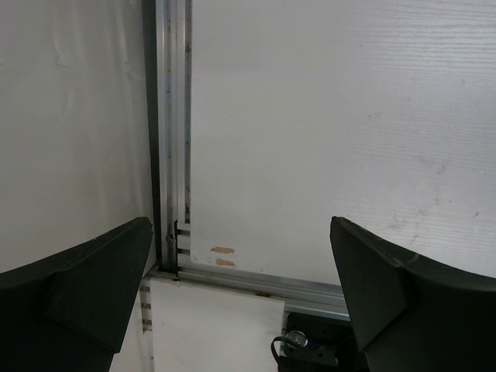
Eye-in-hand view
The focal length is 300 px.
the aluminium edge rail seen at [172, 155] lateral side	left
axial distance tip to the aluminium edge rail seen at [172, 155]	204 mm
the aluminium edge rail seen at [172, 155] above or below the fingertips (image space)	above
